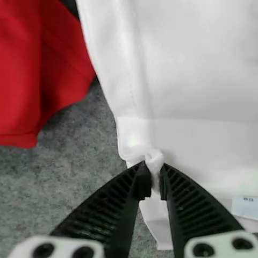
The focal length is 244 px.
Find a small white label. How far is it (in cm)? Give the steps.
Location: (248, 207)
Edges: (248, 197), (248, 219)
Size in pixels = 219 - 197 = 22 px
Physical size ≈ 1.2 cm
Distance = focal length · physical size / size in pixels = 244 · 1.2 / 22 = 13.3 cm
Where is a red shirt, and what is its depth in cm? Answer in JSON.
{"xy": [32, 70], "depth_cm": 9.4}
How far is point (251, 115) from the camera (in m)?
0.126
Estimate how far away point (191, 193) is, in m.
0.102
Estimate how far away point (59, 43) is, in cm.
10.2
